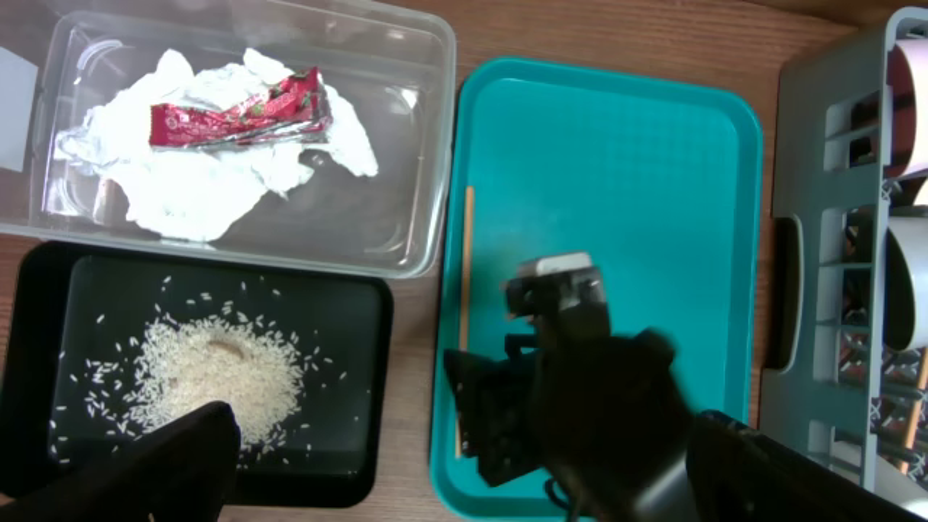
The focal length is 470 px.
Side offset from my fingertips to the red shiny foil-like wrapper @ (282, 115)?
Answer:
left 14.3 cm
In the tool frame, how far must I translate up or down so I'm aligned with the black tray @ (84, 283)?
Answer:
down 10.9 cm
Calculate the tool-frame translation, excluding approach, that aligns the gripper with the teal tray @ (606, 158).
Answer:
right 13.4 cm, then down 3.7 cm
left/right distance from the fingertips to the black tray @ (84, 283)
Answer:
left 30.9 cm
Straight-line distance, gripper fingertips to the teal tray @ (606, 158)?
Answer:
40.4 cm
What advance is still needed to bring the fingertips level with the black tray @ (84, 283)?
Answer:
25.9 cm
